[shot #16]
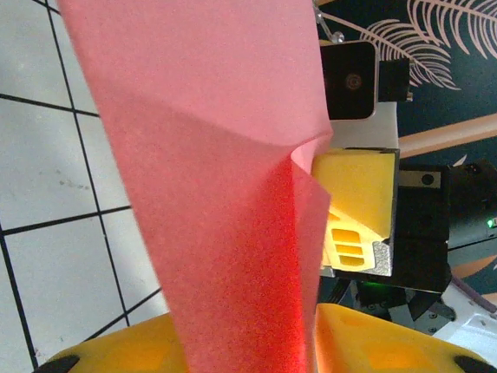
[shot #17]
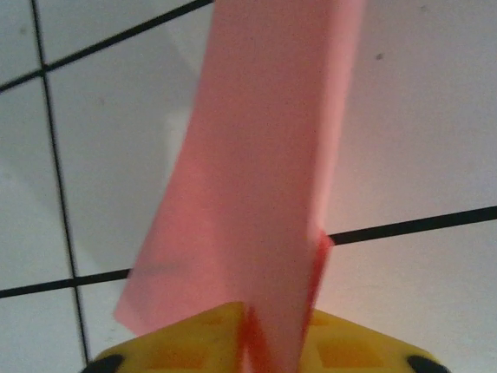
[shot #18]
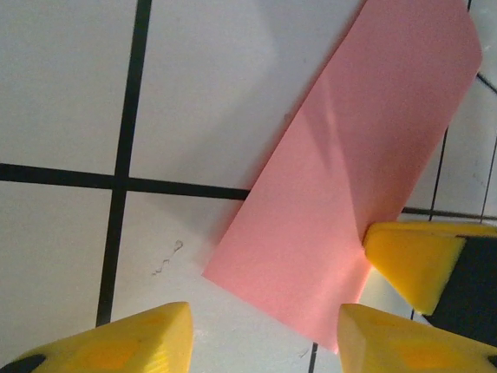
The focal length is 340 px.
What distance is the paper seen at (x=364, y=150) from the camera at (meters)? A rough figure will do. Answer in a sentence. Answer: It's about 0.16 m away.
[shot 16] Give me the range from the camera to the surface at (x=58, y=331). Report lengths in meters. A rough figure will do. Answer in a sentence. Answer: The camera is 0.26 m from the surface at (x=58, y=331).
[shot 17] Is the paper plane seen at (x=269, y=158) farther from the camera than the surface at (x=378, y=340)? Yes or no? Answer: yes
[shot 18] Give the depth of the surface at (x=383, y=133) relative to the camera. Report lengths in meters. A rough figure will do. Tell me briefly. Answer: Somewhere near 0.17 m.
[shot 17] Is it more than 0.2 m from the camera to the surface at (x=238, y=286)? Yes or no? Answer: no
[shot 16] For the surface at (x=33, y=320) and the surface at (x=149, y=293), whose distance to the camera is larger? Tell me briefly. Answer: Probably the surface at (x=149, y=293).
